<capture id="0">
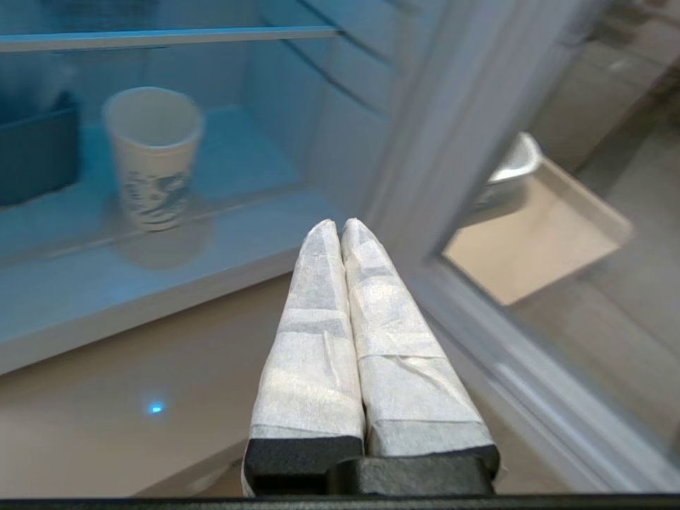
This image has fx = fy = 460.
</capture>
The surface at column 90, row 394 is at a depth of 0.34 m.
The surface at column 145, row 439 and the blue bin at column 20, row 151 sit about 0.24 m from each other.
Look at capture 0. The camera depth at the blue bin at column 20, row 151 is 0.34 m.
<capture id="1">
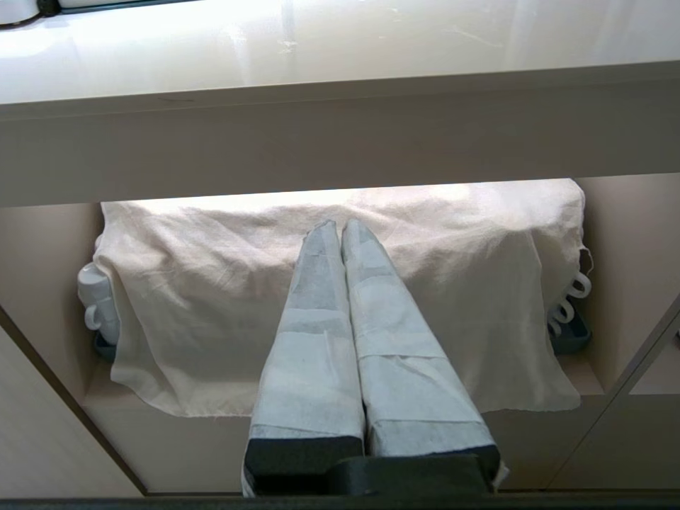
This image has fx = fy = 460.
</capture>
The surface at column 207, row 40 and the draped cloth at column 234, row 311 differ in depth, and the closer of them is the surface at column 207, row 40.
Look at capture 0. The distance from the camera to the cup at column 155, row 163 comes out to 0.33 m.
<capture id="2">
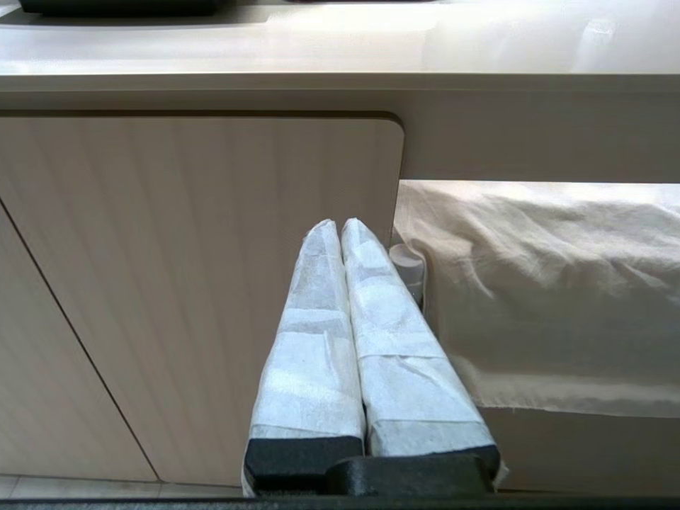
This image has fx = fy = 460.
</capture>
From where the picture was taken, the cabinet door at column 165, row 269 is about 0.52 m away.
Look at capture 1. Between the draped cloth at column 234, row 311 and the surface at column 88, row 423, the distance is 0.31 m.
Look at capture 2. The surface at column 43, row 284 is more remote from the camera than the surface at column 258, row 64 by 0.15 m.
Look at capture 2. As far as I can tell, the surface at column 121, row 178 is 0.43 m from the camera.
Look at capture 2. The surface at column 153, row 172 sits 0.43 m from the camera.
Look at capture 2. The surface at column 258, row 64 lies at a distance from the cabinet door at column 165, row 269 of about 0.26 m.
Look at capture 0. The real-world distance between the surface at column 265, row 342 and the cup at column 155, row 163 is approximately 0.18 m.
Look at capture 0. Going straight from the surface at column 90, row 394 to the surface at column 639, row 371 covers 0.40 m.
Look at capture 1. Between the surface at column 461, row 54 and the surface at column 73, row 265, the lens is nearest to the surface at column 461, row 54.
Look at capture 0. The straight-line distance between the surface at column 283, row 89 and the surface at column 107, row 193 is 0.19 m.
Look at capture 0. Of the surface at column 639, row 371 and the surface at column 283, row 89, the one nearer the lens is the surface at column 639, row 371.
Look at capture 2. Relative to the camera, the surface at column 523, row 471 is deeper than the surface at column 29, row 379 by 0.23 m.
